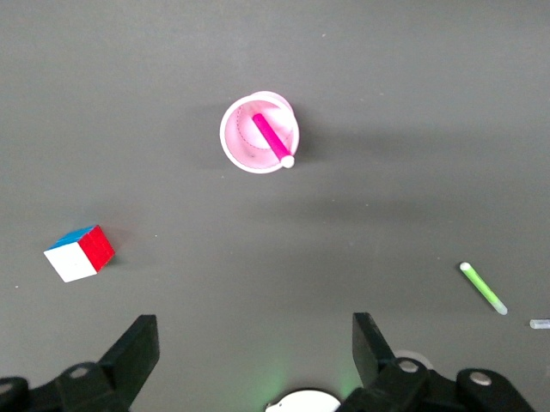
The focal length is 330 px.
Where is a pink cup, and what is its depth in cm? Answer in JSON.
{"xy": [241, 142], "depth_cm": 45.9}
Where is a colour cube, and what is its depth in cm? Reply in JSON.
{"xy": [79, 254], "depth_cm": 50.5}
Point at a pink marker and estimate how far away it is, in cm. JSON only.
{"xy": [272, 141], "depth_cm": 39.3}
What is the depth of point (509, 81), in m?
0.437
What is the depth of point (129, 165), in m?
0.506
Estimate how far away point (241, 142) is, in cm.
45.9
